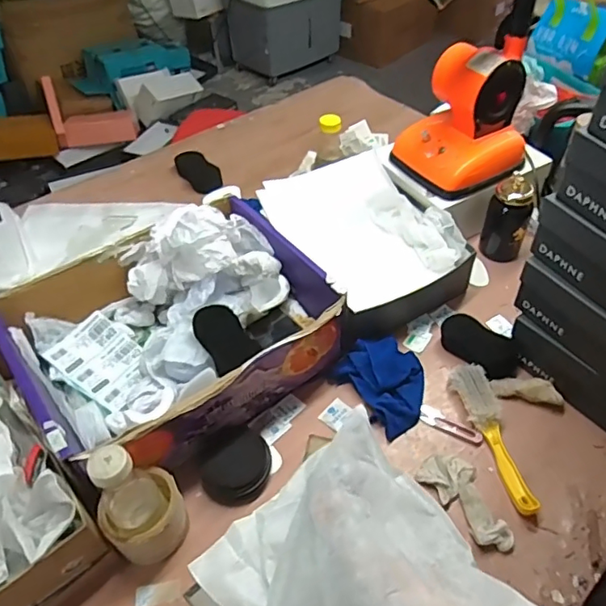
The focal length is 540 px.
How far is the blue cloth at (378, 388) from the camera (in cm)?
81.7
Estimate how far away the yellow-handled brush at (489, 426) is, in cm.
76.7
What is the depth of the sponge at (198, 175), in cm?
118.6
